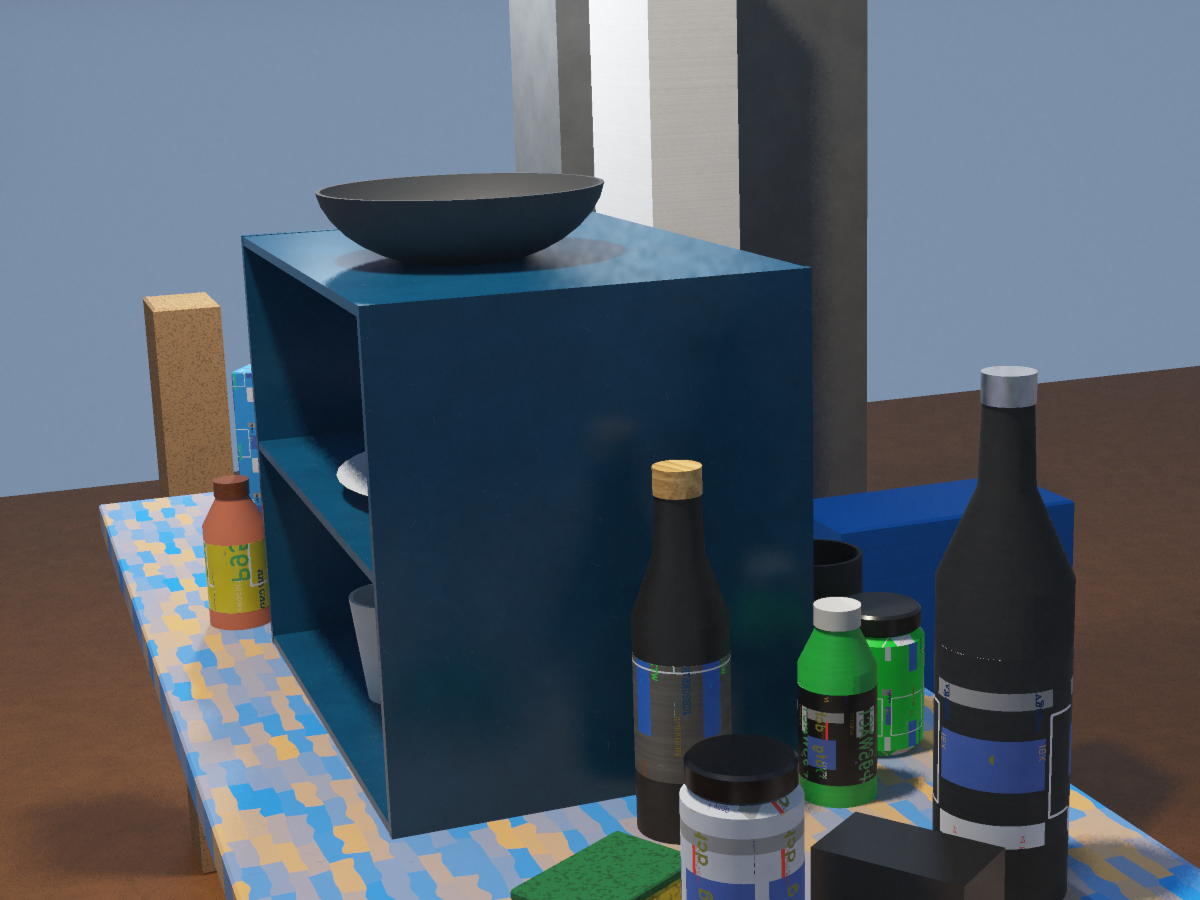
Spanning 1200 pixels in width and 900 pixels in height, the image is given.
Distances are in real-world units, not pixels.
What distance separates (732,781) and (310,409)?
711mm

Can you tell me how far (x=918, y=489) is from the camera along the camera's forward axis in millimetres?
2709

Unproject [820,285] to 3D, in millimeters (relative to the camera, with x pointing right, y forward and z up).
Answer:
(355, 2967, 265)

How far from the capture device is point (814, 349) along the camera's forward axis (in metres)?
2.99

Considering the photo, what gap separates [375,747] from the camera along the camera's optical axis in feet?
4.18

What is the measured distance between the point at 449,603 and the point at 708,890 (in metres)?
0.31

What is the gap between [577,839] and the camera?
3.734 feet

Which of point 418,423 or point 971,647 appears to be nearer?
point 971,647

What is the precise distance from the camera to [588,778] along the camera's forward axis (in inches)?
46.66

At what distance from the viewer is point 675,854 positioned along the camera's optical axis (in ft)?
3.38

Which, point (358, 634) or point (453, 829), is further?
point (358, 634)

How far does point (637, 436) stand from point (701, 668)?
0.495ft

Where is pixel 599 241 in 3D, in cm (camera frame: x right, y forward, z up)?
(0.0, 133.4, 15.1)

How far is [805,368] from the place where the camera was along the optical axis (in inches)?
46.38

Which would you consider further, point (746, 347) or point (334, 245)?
point (334, 245)

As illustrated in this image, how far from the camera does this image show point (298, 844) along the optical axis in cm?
114.4

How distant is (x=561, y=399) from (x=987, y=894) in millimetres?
385
